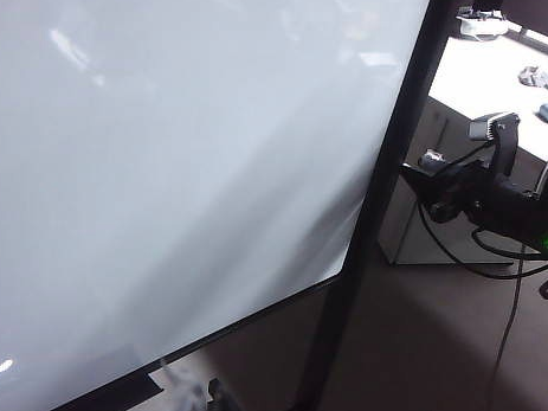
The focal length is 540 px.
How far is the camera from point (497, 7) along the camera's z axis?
170.6cm

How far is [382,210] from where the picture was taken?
71.8 cm

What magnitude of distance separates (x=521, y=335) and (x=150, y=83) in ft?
5.455

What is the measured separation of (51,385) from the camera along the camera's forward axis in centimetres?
52.7

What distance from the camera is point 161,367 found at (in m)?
0.622

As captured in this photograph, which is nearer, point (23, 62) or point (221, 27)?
point (23, 62)

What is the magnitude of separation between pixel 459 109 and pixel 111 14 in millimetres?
977

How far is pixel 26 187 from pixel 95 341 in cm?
20.4

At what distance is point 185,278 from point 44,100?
0.853 feet

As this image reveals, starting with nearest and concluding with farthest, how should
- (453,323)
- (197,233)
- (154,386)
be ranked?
(197,233) → (154,386) → (453,323)

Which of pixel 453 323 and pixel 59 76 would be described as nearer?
pixel 59 76

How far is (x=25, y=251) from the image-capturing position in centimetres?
42.1

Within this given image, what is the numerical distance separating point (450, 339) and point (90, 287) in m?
1.425

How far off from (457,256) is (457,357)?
1.367 ft

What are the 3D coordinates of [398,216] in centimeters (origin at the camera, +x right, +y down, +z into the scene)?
(42.3, 3.6, 184.7)

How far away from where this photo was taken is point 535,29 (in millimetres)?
1652

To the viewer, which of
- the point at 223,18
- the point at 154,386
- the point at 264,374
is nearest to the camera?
the point at 223,18

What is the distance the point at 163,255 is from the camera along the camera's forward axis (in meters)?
0.524

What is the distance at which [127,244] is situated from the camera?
0.485m

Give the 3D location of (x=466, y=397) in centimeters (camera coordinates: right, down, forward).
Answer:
(52.9, 52.6, 151.3)

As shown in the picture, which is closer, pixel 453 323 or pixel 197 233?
pixel 197 233

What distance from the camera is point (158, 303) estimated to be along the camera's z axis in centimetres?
56.0

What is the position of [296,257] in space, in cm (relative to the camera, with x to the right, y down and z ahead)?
(2.8, 6.6, 68.3)
